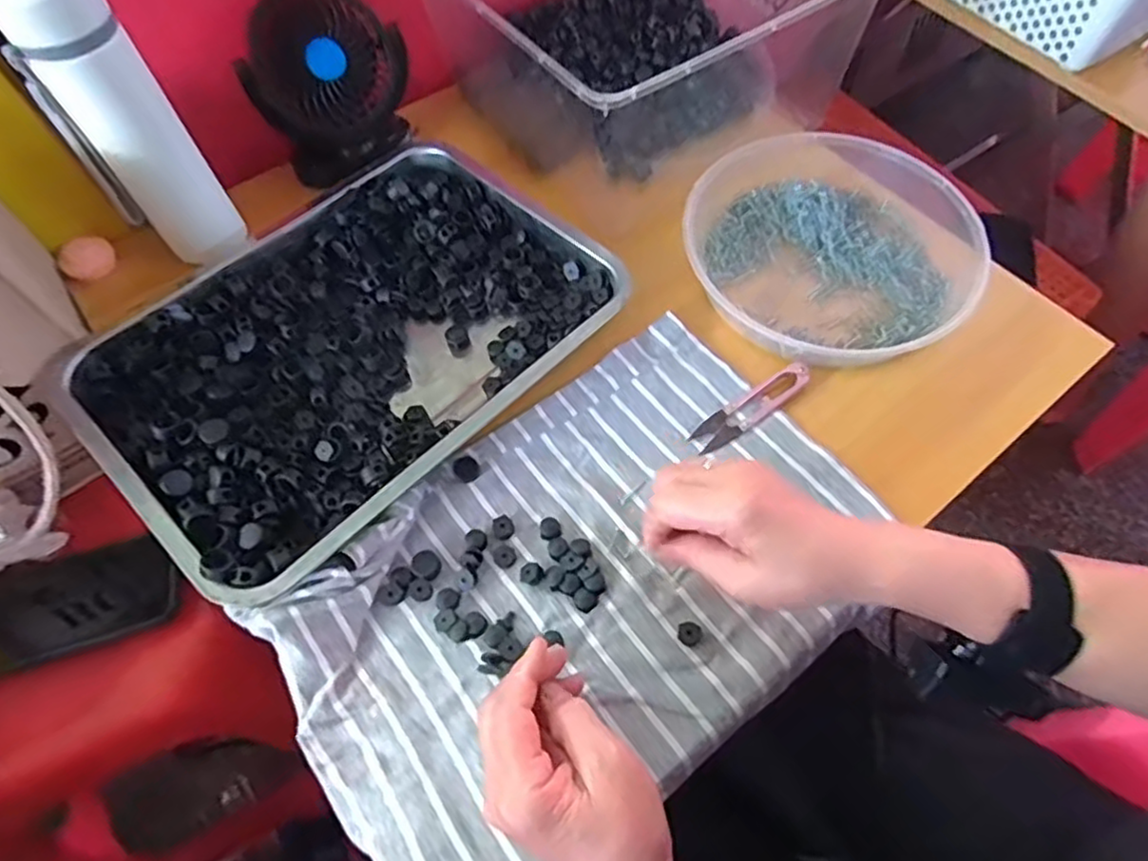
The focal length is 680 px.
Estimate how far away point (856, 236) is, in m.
0.52
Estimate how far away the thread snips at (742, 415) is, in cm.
48.8
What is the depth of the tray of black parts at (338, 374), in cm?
50.0
